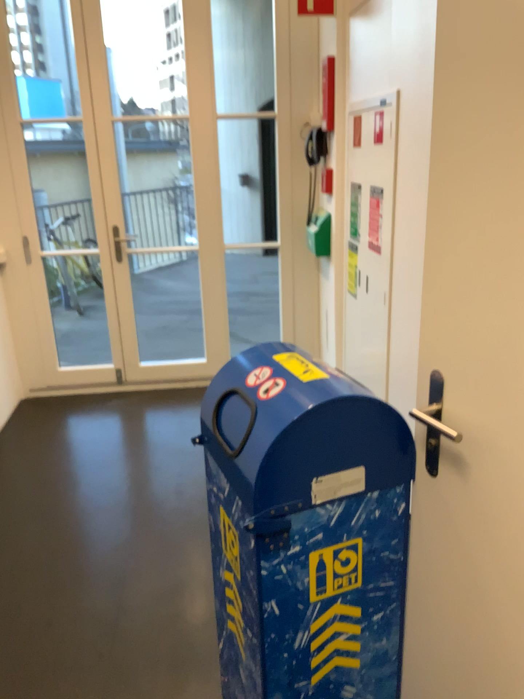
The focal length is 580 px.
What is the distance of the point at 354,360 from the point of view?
10.5 feet

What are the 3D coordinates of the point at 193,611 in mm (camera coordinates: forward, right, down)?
(2074, -238, 957)

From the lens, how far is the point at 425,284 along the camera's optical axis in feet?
3.65

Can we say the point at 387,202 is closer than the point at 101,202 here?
Yes

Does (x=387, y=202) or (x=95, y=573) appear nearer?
(x=95, y=573)

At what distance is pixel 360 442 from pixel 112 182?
9.65 ft

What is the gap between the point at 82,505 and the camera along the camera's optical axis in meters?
2.73

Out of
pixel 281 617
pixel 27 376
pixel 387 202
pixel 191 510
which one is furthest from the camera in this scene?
pixel 27 376

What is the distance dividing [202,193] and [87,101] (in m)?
0.85

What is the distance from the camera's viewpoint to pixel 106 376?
159 inches

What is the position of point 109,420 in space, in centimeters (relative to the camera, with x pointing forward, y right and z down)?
(362, -94, 49)

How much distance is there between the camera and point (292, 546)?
1209mm

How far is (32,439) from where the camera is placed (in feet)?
11.1

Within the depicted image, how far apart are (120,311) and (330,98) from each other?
185cm

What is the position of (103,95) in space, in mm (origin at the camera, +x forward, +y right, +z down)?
(3469, -932, -1460)

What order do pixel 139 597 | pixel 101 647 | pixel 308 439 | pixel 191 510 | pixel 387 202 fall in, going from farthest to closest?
pixel 191 510
pixel 387 202
pixel 139 597
pixel 101 647
pixel 308 439

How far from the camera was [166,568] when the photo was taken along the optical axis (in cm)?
229

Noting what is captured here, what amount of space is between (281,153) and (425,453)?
271cm

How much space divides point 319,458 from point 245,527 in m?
0.21

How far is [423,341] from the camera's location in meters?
1.15

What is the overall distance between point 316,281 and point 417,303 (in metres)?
1.59

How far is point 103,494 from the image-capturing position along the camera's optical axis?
111 inches

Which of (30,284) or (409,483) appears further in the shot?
(30,284)
